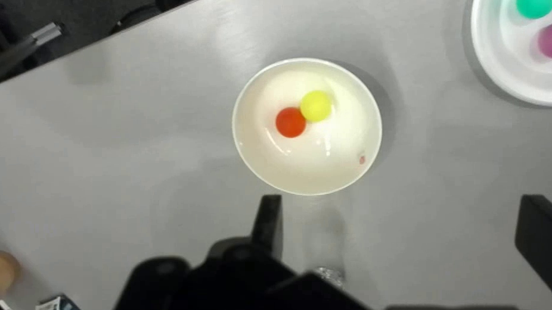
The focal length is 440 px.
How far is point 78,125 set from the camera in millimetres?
649

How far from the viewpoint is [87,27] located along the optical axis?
1.368 metres

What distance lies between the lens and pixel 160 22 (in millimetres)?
557

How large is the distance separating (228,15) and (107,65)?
0.181 meters

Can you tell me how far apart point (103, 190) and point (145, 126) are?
5.53 inches

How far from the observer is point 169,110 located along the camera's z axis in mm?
613

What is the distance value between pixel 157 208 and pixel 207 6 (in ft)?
1.062

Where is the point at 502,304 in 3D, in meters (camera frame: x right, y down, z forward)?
(0.367, 0.243, 0.681)

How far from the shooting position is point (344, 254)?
68.3 cm

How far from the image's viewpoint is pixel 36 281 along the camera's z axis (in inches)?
32.24

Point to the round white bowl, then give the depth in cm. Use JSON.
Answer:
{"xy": [312, 173], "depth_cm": 56.6}

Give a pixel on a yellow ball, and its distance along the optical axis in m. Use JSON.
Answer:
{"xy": [318, 105], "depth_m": 0.519}

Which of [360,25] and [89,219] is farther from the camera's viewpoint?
[89,219]

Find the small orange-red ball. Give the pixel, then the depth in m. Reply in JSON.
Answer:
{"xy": [288, 124], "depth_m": 0.545}

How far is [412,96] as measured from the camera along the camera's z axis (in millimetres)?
547

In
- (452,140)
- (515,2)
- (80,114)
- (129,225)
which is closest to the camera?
(515,2)

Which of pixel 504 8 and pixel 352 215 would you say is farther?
pixel 352 215

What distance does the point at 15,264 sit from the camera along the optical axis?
2.636 feet

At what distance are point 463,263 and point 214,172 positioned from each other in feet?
1.332

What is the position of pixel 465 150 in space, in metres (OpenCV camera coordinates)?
(0.256, -0.006, 0.570)
